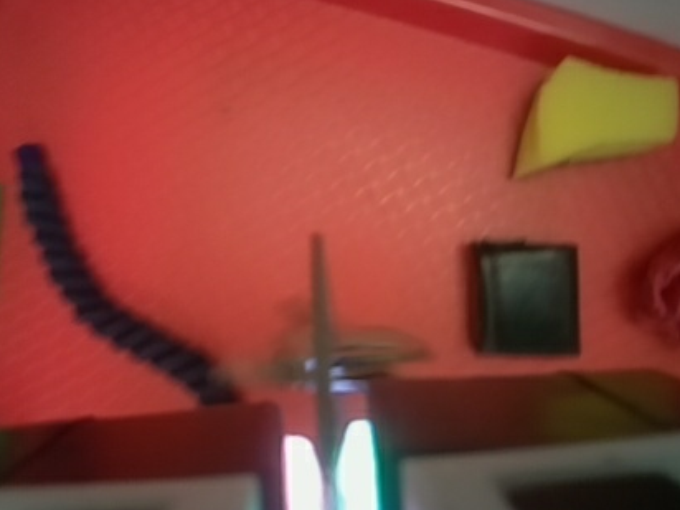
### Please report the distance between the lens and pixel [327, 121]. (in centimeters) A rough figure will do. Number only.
24

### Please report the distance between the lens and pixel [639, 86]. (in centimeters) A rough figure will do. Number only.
20

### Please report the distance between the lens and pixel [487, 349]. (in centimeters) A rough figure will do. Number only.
22

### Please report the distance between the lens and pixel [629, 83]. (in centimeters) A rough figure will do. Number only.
20

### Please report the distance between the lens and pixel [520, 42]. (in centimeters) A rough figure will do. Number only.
22

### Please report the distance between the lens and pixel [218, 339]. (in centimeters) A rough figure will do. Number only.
25

